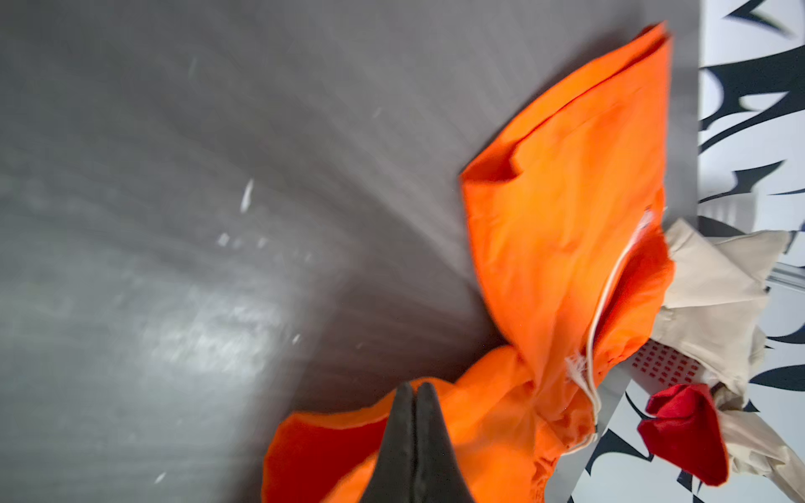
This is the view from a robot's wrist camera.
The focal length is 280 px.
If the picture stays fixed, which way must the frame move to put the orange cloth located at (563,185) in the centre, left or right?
right

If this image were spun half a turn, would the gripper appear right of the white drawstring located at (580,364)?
yes

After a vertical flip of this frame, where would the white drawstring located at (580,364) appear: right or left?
right

